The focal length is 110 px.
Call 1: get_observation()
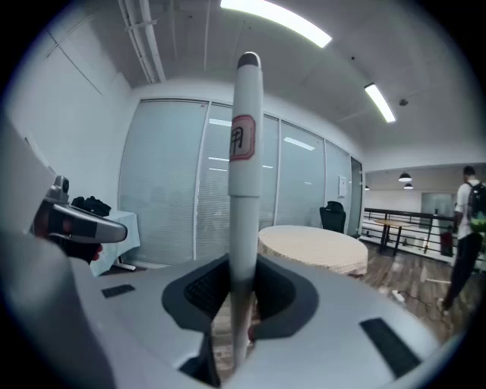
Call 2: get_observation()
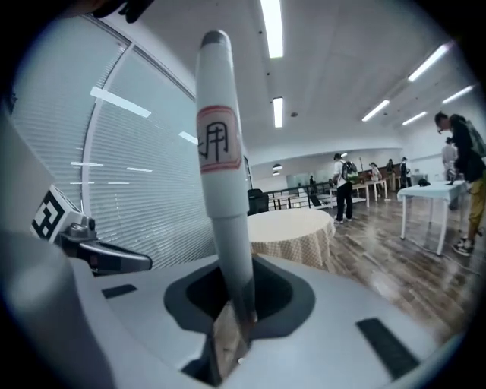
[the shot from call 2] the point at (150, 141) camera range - 0.6 m
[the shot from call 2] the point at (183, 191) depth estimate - 0.9 m
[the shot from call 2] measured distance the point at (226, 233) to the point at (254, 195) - 1.9 m
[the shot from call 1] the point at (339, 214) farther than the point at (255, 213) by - 1.2 m
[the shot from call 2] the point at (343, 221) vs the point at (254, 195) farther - the point at (343, 221)
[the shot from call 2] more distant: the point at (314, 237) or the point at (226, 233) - the point at (314, 237)
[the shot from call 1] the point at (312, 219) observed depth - 1.8 m
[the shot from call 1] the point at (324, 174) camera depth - 1.9 m
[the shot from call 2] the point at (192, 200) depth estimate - 1.0 m
